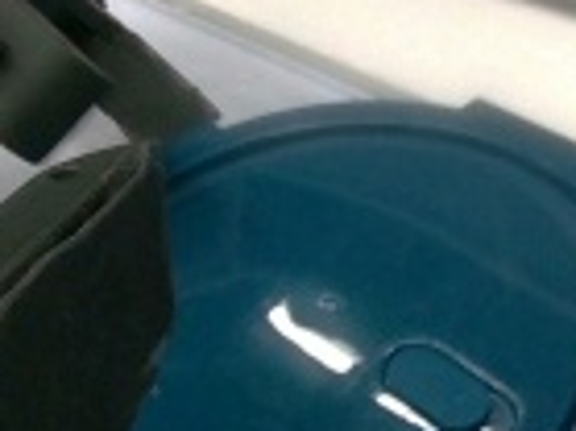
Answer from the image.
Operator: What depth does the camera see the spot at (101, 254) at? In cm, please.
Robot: 8
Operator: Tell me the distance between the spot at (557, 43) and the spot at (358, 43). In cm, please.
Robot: 8
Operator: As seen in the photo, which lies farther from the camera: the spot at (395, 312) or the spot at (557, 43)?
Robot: spot at (557, 43)
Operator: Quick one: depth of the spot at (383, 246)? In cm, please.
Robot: 20
